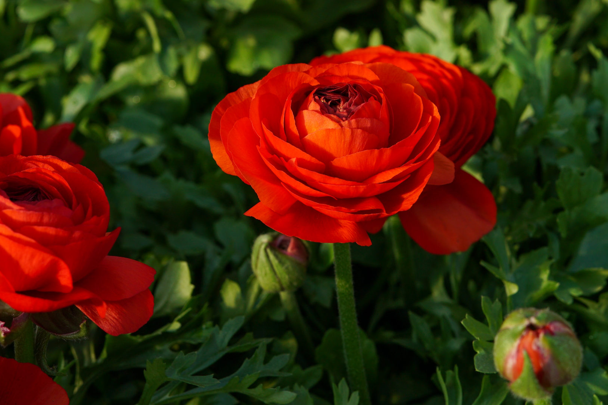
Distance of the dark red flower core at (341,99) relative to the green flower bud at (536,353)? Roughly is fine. about 9 cm
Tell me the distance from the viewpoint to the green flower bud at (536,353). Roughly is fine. about 33 cm
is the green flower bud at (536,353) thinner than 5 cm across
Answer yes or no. yes
